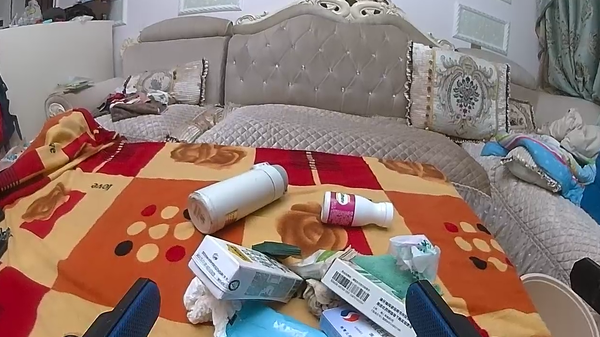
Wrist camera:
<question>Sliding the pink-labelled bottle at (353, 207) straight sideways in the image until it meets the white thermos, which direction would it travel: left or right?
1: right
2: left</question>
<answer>2</answer>
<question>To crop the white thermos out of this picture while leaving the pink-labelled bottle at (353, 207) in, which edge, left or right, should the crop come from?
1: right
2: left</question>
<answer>2</answer>
